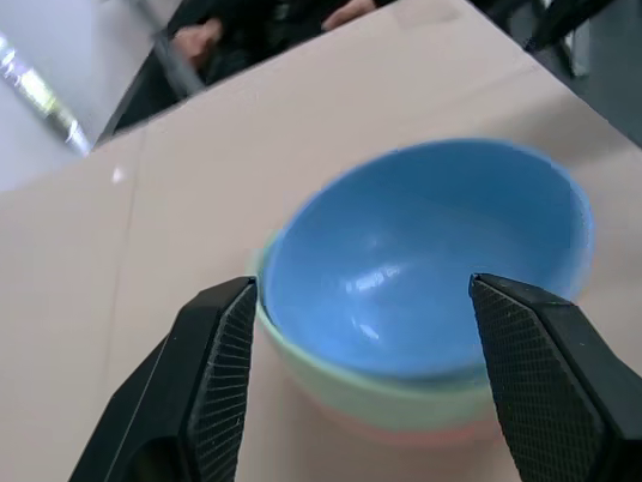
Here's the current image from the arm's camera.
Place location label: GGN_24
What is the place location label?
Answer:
The place location label is GGN_24.
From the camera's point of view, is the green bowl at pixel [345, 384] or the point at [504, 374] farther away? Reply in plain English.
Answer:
The green bowl at pixel [345, 384], I'd say.
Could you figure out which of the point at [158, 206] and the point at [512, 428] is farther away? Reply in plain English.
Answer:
That would be the point at [158, 206].
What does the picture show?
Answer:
A robot gripper's black fingers are positioned around a stack of colorful bowls on a beige table.
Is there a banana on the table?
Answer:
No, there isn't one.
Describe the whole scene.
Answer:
A blue bowl sits tilted in a light green bowl, with something pink beneath, on a pale beige tabletop. Two black gripper fingers reach in from the bottom of the view. At the top, someone in dark clothing is partly visible beyond the table's edge.
